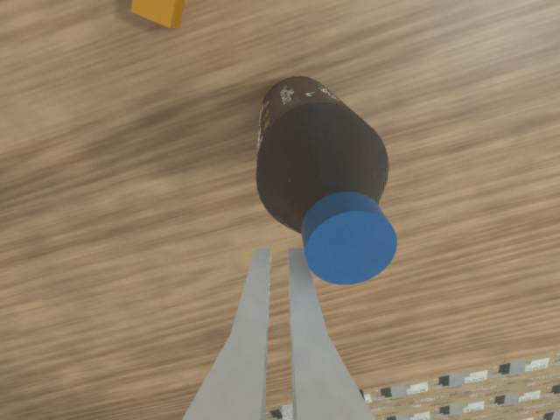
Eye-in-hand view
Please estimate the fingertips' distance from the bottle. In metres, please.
About 0.041 meters
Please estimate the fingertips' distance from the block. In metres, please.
About 0.180 meters
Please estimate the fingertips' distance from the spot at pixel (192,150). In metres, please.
About 0.176 meters
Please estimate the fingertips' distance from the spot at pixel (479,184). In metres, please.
About 0.264 meters
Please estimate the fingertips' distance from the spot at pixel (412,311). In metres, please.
About 0.328 meters
